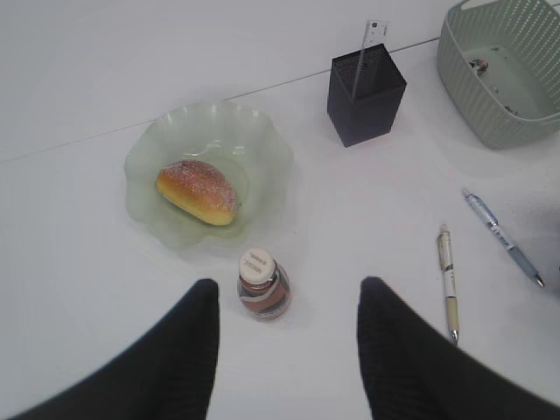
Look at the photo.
Q1. Ignoring left-right and up-down, how far ahead of the fingers along the approach axis is the white cap? No need to be exact. Tell me briefly.
A1. About 24 cm along the axis.

Q2. How far must you still advance to be level with the oval golden-brown bread? No need to be exact. Tell me briefly.
A2. Approx. 40 cm.

Q3. Tell me the sideways offset of the oval golden-brown bread relative to the end effector. No need to be exact. Tell me briefly.
A3. 12 cm to the left, approximately.

